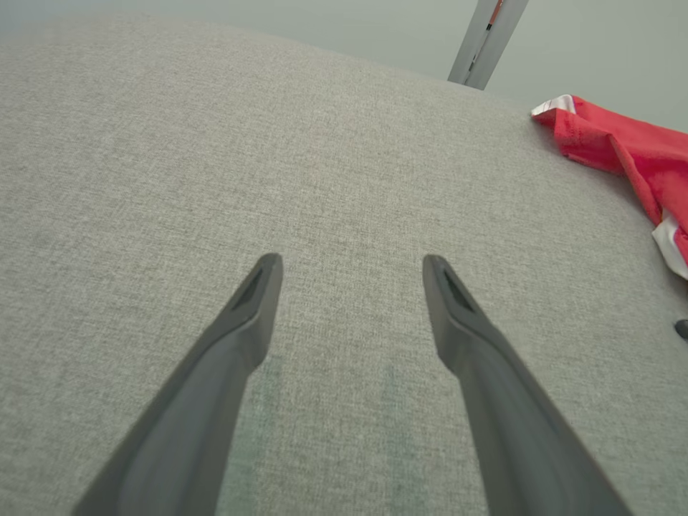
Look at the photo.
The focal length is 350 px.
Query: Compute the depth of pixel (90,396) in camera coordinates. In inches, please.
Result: 4.7 inches
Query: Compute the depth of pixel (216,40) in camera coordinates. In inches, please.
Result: 12.3 inches
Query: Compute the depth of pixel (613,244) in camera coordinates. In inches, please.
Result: 8.7 inches
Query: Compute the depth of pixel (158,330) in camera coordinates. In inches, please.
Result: 5.4 inches
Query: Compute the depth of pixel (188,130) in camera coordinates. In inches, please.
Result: 8.3 inches
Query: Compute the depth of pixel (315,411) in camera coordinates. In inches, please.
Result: 5.2 inches
